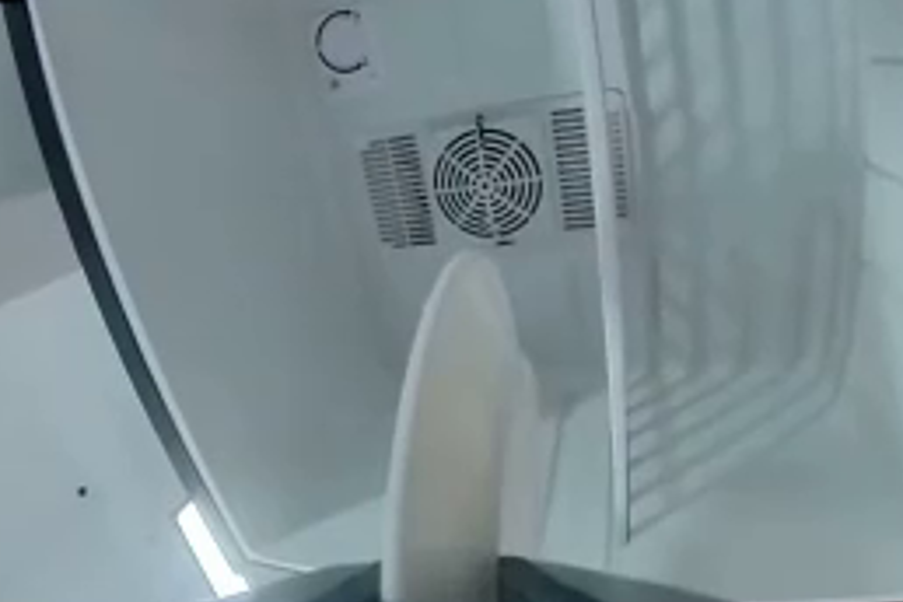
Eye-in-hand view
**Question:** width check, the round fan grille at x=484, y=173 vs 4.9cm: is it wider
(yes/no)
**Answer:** Yes.

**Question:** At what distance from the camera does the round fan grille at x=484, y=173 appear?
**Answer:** 36cm.

